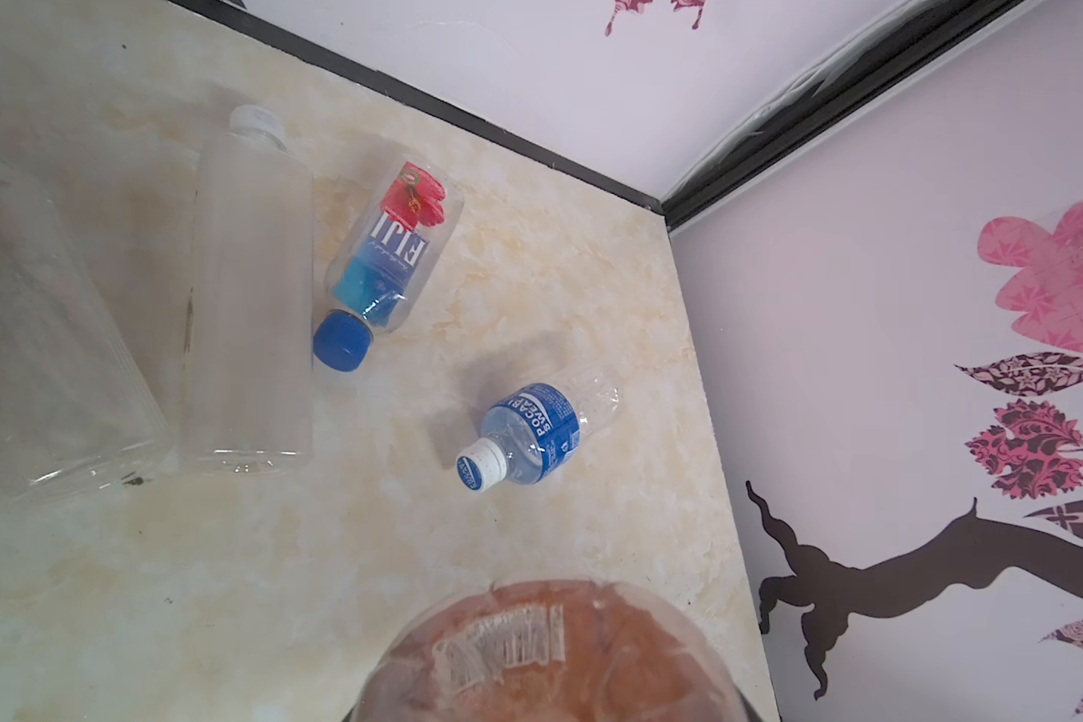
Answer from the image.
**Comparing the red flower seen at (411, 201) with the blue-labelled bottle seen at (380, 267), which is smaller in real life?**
the red flower

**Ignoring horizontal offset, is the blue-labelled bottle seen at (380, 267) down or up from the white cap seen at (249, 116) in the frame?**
down

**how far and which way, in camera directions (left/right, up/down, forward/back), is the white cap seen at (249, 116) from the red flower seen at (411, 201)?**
8.5 centimetres to the left, 3.0 centimetres up, 4.4 centimetres back

